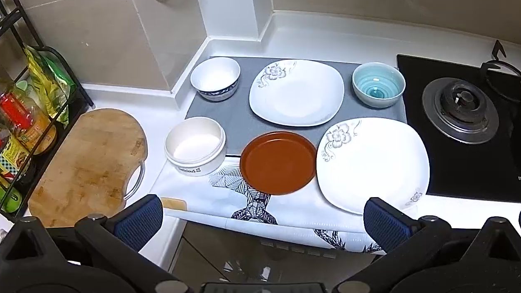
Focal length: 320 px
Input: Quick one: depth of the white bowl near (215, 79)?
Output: Roughly 70.8 centimeters.
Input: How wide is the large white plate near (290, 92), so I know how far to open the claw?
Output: 20.9 centimeters or so.
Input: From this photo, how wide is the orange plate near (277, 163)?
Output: I'd put it at 14.5 centimeters.
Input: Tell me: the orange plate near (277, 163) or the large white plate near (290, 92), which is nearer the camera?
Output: Closer: the orange plate
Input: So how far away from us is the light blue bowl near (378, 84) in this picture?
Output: About 69.4 centimeters from the camera.
